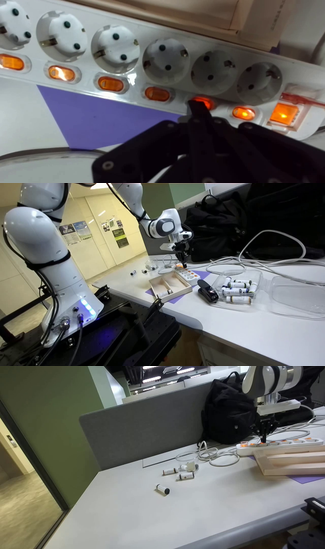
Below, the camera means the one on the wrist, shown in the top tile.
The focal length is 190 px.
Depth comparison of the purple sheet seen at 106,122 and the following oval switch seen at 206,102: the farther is the purple sheet.
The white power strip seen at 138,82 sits 16.5 centimeters from the camera.
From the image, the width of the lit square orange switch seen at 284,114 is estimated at 2.2 centimeters.
